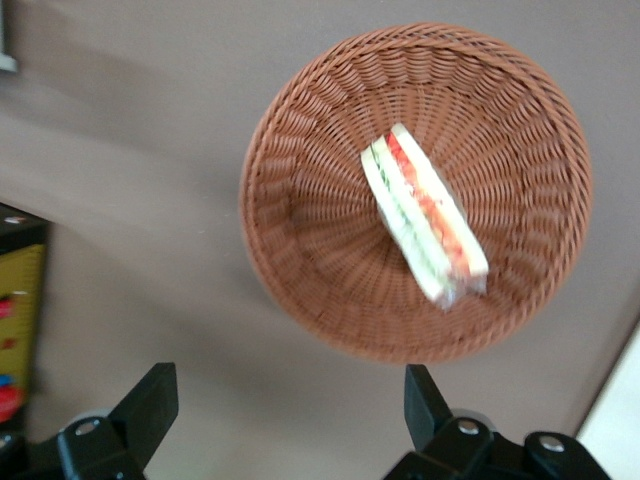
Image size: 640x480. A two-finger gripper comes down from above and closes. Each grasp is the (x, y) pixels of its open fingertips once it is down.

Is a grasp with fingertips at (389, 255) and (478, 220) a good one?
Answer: Yes

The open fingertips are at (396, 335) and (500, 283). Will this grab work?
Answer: No

